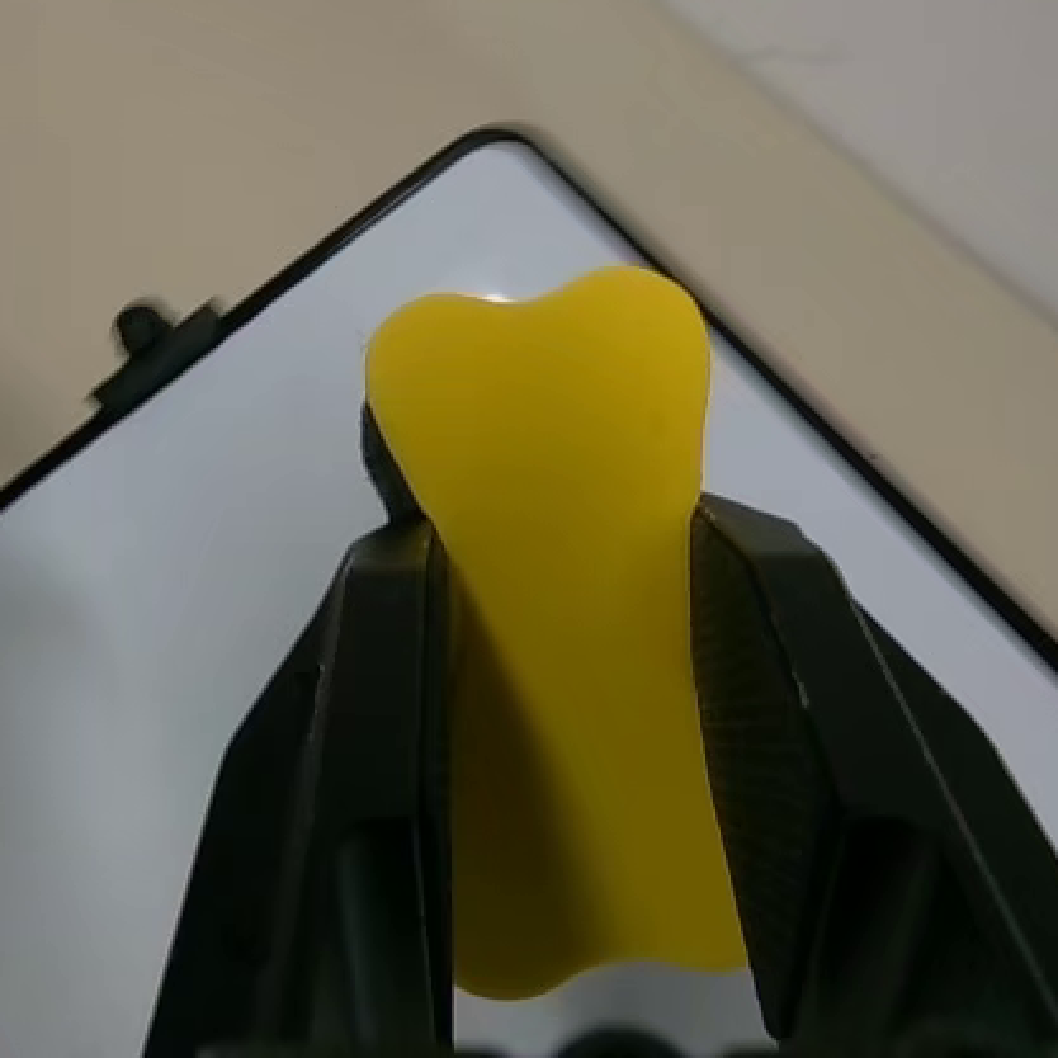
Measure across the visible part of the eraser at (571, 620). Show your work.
True size: about 6.3 cm
Opposite edges: (529, 300), (616, 962)
Apparent size = sqrt((616 - 529)^2 + (962 - 300)^2) = 668 px
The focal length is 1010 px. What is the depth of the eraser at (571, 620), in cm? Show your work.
Depth = focal length * true size / apparent size = 1010 * 6.3 / 668 = 9.5 cm
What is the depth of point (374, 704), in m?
0.07
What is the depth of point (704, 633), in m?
0.09
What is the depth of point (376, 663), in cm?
7.1
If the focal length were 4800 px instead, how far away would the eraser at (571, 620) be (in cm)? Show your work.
Depth = focal length * true size / apparent size = 4800 * 6.3 / 668 = 45.3 cm
